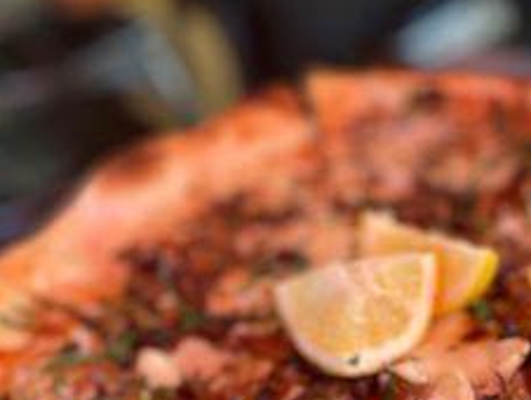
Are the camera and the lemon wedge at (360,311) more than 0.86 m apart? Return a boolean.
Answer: False
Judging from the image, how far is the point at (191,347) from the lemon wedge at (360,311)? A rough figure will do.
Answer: Going straight from the point at (191,347) to the lemon wedge at (360,311) covers 0.07 m.
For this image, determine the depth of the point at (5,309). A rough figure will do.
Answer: The estimated depth of the point at (5,309) from the camera is 0.55 m.
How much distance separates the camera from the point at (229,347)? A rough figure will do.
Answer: The distance between the camera and the point at (229,347) comes out to 0.54 m.
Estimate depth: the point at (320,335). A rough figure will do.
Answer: In this image, the depth of the point at (320,335) is roughly 0.50 m.
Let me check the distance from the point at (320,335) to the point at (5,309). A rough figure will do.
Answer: Going straight from the point at (320,335) to the point at (5,309) covers 0.11 m.
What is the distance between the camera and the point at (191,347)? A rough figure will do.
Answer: The estimated depth of the point at (191,347) from the camera is 0.54 m.
